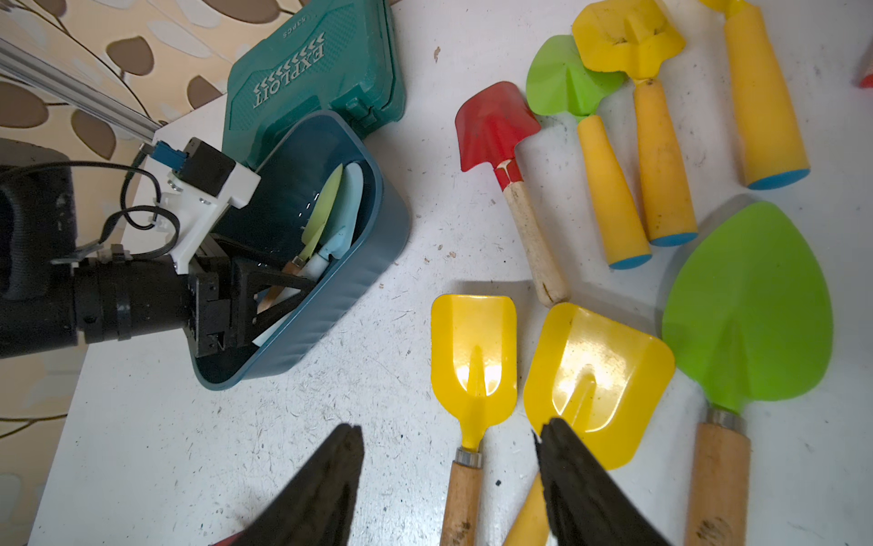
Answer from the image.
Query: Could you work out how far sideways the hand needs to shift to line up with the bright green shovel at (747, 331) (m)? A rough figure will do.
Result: 0.17 right
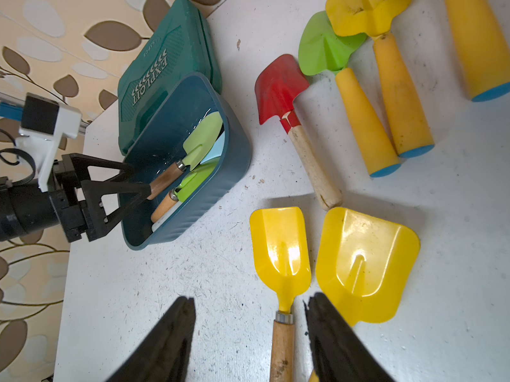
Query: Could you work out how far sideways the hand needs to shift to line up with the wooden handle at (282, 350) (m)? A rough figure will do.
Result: 0.03 right
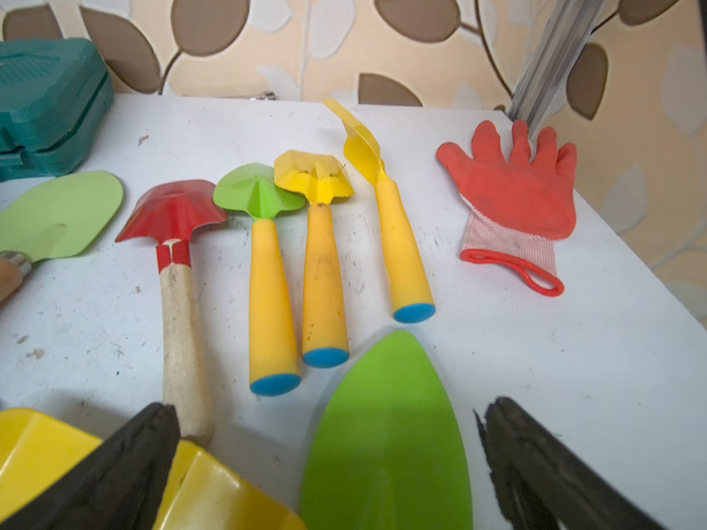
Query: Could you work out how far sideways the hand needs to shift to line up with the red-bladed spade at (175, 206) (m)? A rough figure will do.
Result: 0.11 left
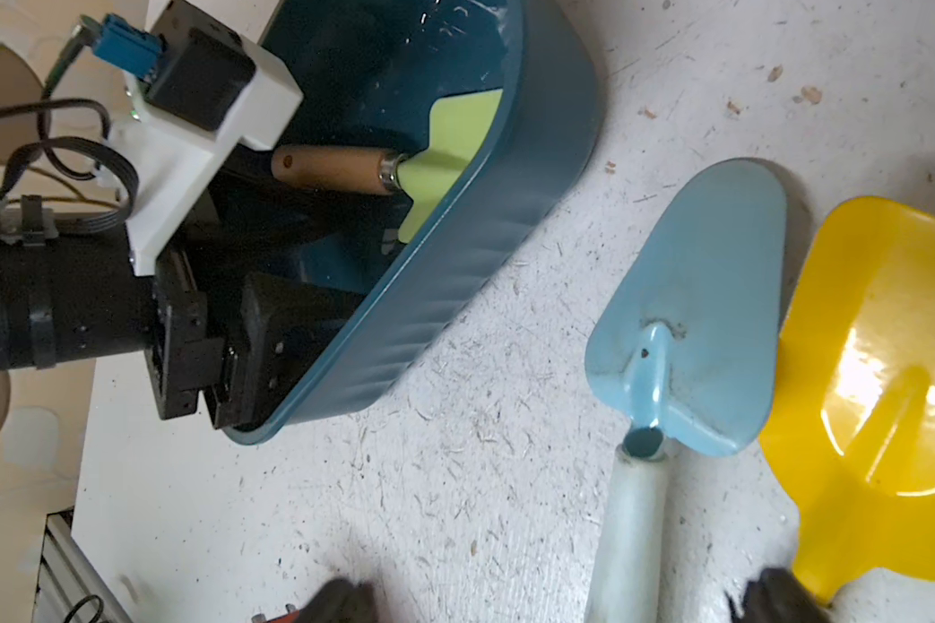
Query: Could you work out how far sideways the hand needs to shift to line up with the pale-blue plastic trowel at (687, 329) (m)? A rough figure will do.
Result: 0.04 right
